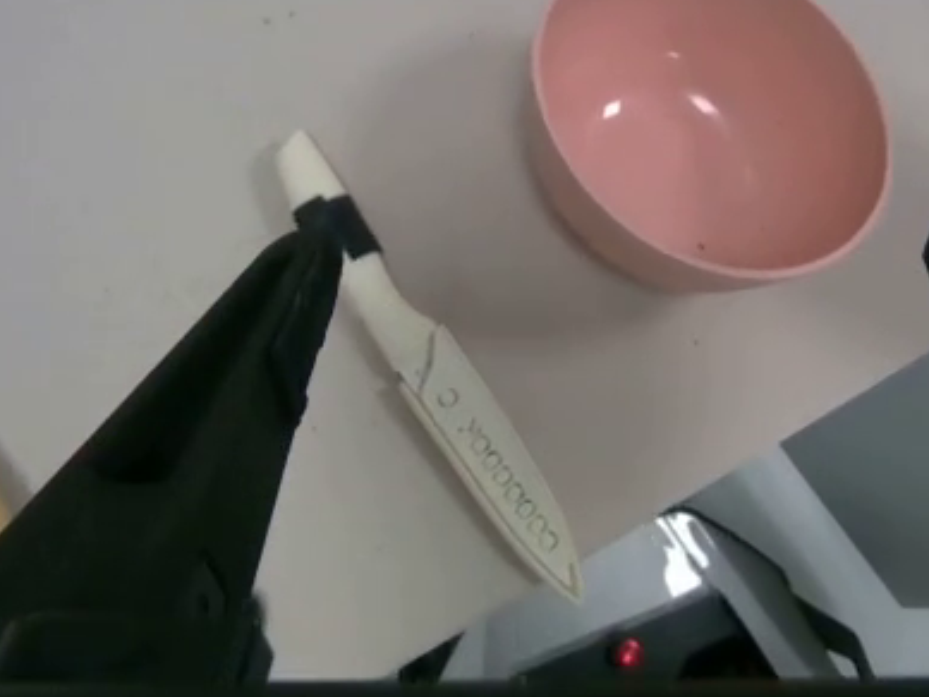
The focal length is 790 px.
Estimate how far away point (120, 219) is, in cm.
28.9
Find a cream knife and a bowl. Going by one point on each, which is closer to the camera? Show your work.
Cream knife: at (451, 401), depth ≈ 29.0 cm
Bowl: at (712, 149), depth ≈ 36.6 cm
Compare the depths: 29.0 < 36.6
Closer to the camera: cream knife
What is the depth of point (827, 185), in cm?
32.7
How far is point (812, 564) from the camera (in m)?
1.074
